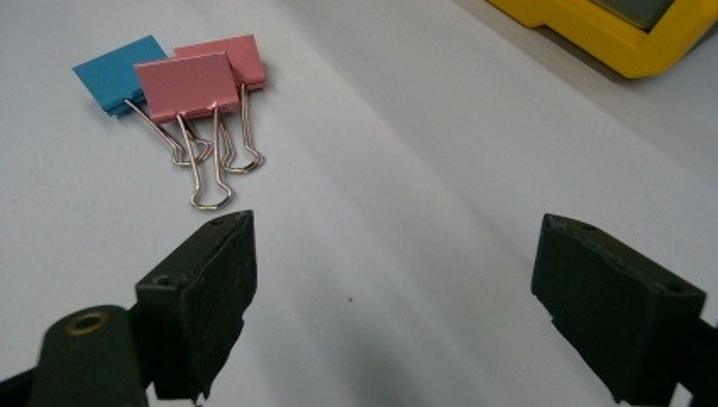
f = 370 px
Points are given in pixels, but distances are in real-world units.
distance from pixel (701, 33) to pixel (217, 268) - 23.5 centimetres
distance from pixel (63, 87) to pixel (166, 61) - 8.0 centimetres
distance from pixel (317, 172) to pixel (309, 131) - 2.6 centimetres
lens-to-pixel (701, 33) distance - 17.4 centimetres
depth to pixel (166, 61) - 17.0 centimetres
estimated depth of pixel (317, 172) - 17.6 centimetres
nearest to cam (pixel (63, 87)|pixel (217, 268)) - pixel (217, 268)
